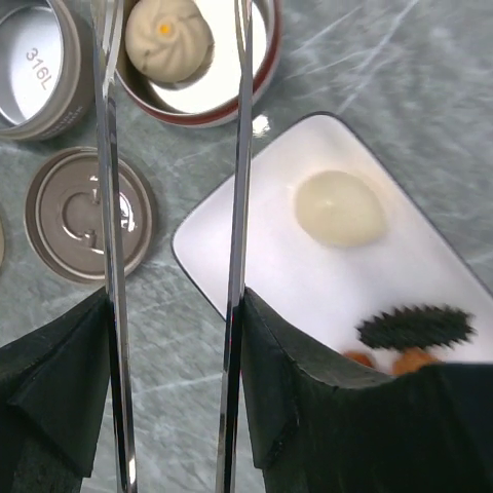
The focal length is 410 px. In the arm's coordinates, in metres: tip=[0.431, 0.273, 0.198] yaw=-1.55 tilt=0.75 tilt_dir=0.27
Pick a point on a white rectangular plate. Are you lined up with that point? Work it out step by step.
White rectangular plate: at (275, 269)
Spot straight below the gripper: (235, 237)
Error right in the image: about 0.031 m
Error up in the image: about -0.026 m
Image right, in the arm's axes = (cos(yaw), sin(yaw)) = (cos(-1.55), sin(-1.55)) = (0.021, -1.000)
Image up, in the arm's axes = (-sin(yaw), cos(yaw)) = (1.000, 0.021)
Move = error right * image right + error up * image up = 0.031 * (0.021, -1.000) + (-0.026) * (1.000, 0.021) = (-0.025, -0.032) m
New position = tip + move = (0.431, 0.273) + (-0.025, -0.032) = (0.406, 0.241) m
Length of the move = sqrt((-0.025)^2 + (-0.032)^2) = 0.041 m
Lined up (within 0.02 m)? 0.041 >= 0.02, so no
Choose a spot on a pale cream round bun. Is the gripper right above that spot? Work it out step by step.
Pale cream round bun: at (339, 209)
Spot straight below the gripper: (235, 237)
Error right in the image: about 0.072 m
Error up in the image: about 0.024 m
Image right, in the arm's axes = (cos(yaw), sin(yaw)) = (cos(-1.55), sin(-1.55)) = (0.021, -1.000)
Image up, in the arm's axes = (-sin(yaw), cos(yaw)) = (1.000, 0.021)
Move = error right * image right + error up * image up = 0.072 * (0.021, -1.000) + 0.024 * (1.000, 0.021) = (0.026, -0.071) m
New position = tip + move = (0.431, 0.273) + (0.026, -0.071) = (0.457, 0.202) m
Length of the move = sqrt(0.026^2 + (-0.071)^2) = 0.076 m
Lined up (within 0.02 m)? 0.076 >= 0.02, so no
